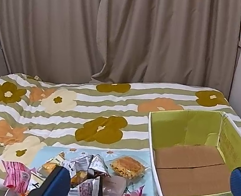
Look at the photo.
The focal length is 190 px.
Prompt: Point (60, 132) nearer to the lens than point (56, 65)? Yes or no?
Response: Yes

Prompt: What's the z-distance of point (152, 78) from the camera? I need it in feet. A rough figure will do. Just the number.
Response: 6

Prompt: Which sits closer to the camera, point (75, 22) or point (24, 161), in this frame?
Response: point (24, 161)

Prompt: depth of point (193, 56)
I need it in feet. A rough figure will do. Just the number.
Response: 5

Prompt: Tell me how far into the scene point (111, 84) sits, measured from the camera. I need it in feet. A rough figure will do. Just the number.
Response: 5

